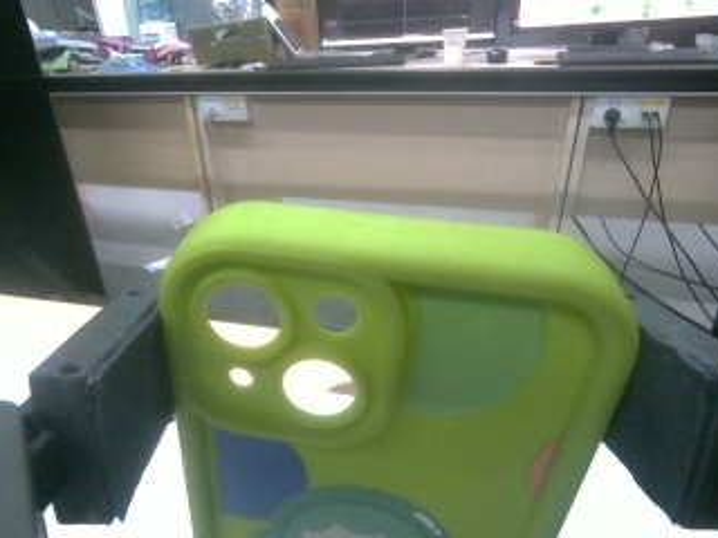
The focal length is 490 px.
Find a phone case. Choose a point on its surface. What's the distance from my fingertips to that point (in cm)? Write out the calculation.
Where the fingertips would meet: pixel (366, 297), depth ≈ 11.2 cm
Phone case: pixel (396, 418), depth ≈ 8.4 cm
Forward = object depth - fingertip depth = 8.4 - 11.2 = -2.8 cm
Right of the fingertips ≈ 0.3 cm
Down from the fingertips ≈ 1.9 cm
Straight-line distance = √(forward² + right² + down²) = √((-2.8)² + 0.3² + 1.9²) = 3.4 cm
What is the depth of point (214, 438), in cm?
9.1
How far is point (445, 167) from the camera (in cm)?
155.4
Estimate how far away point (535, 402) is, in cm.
8.0
